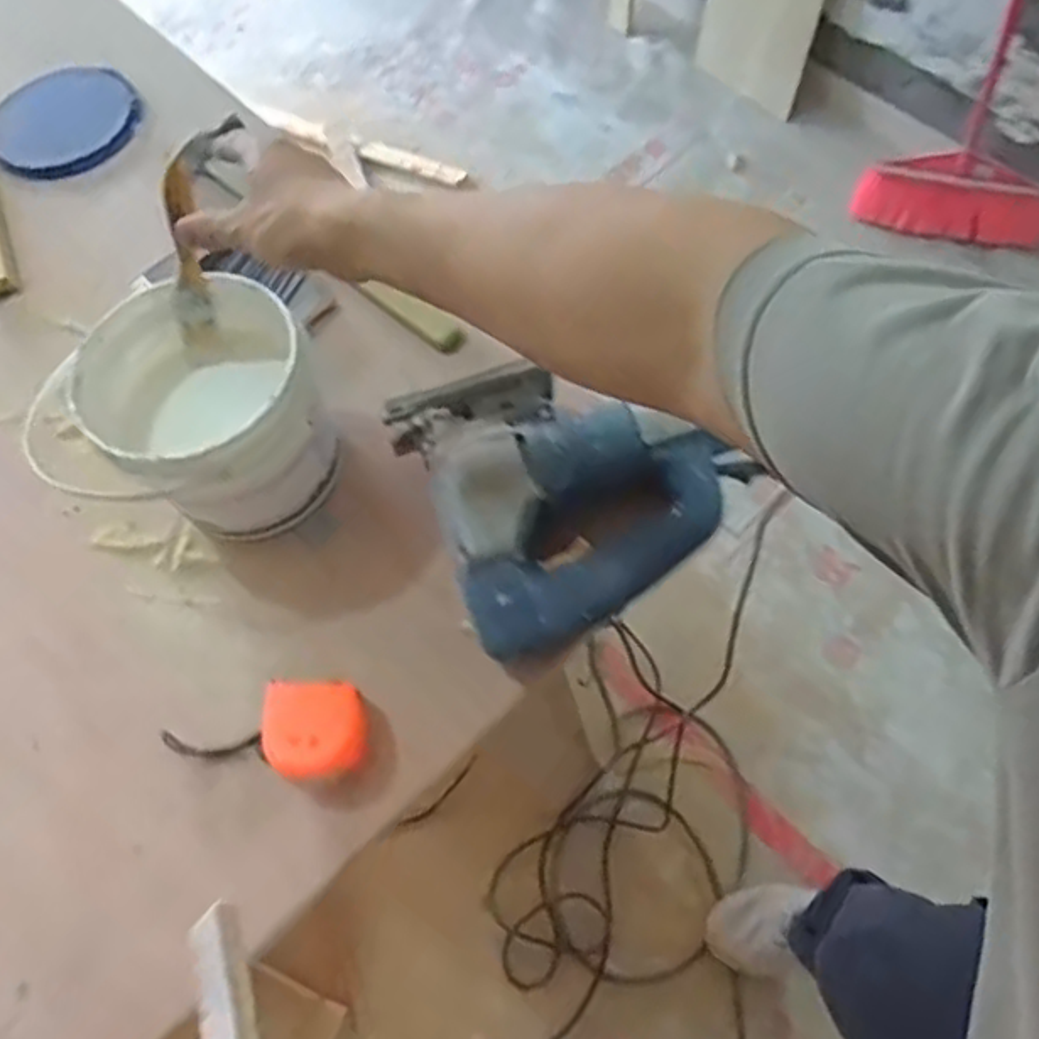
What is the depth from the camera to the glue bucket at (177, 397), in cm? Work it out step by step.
Edge pixels: (21, 439), (336, 439)
Physical span across the view ~ 23.6 cm
Apparent span = 336 - 21 = 315 px
Focal length ~ 940 px
Depth = focal length * physical span / apparent span = 940 * 23.6 / 315 = 70.4 cm
